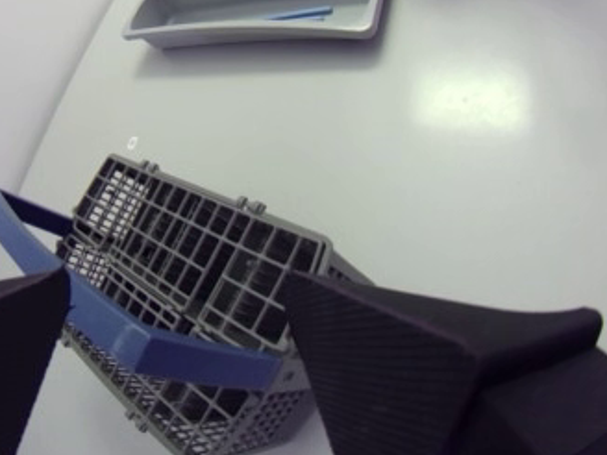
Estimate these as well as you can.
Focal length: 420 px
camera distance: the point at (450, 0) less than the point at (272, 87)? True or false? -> True.
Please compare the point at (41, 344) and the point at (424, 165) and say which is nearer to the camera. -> The point at (41, 344).
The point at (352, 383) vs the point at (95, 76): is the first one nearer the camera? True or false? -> True.
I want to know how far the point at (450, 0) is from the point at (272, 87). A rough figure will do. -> 21 cm.
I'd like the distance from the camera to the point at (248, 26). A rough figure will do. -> 40 cm.
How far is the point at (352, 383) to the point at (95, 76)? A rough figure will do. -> 69 cm.
